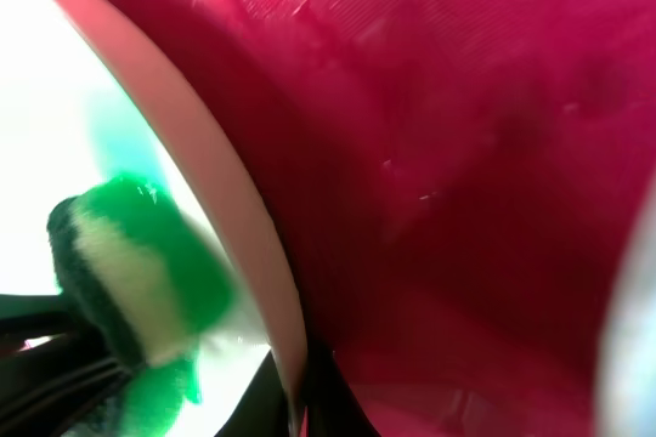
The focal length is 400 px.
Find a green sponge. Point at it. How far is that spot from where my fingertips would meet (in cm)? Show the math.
Where the fingertips would meet: at (296, 361), depth: about 9.5 cm
Green sponge: at (135, 293), depth: about 8.8 cm
Forward = object depth - fingertip depth = 8.8 - 9.5 = -0.7 cm
Right of the fingertips: about -3.6 cm
Down from the fingertips: about -1.8 cm
Distance = sqrt(forward^2 + right^2 + down^2) = sqrt((-0.7)^2 + (-3.6)^2 + (-1.8)^2) = 4.1 cm
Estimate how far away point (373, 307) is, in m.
0.083
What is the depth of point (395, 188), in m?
0.068
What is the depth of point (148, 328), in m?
0.092
